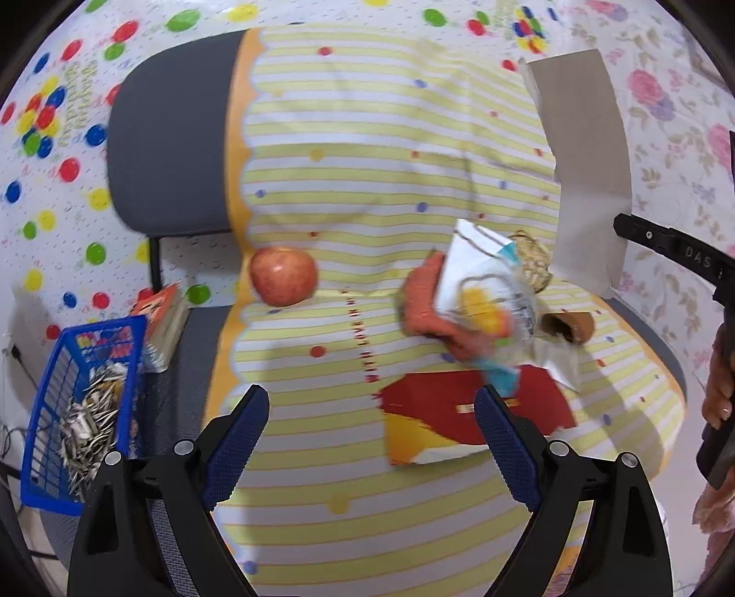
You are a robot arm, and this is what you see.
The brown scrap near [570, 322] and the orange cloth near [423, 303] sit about 21.2 centimeters from each other.
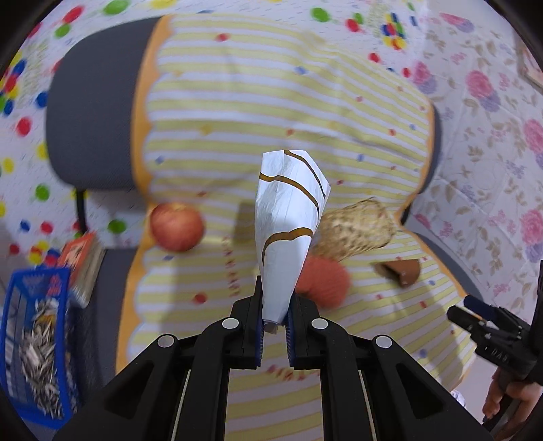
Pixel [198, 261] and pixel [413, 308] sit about 32.3 centimeters from each other.
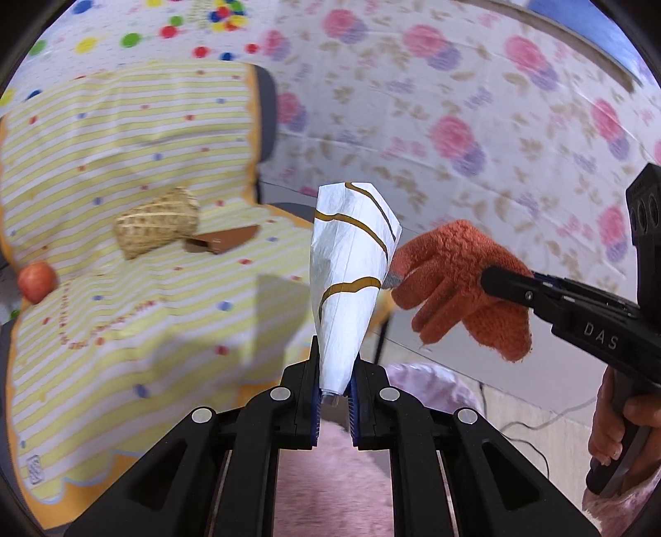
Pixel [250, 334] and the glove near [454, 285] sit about 18.6 centimeters from each other.
